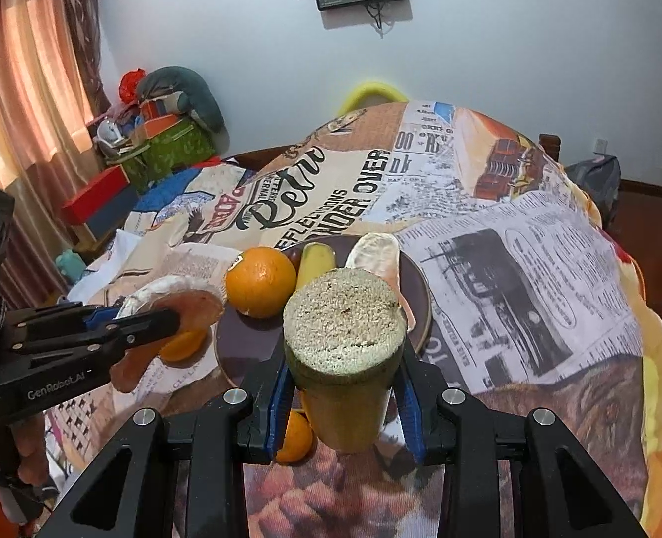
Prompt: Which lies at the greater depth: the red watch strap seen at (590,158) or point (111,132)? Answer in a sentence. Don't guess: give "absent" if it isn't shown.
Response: absent

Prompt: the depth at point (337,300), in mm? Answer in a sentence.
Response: Measured from the camera, point (337,300) is 96 mm away.

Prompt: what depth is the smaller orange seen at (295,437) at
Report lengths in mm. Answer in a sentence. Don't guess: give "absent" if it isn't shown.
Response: The z-distance from the camera to the smaller orange seen at (295,437) is 172 mm.

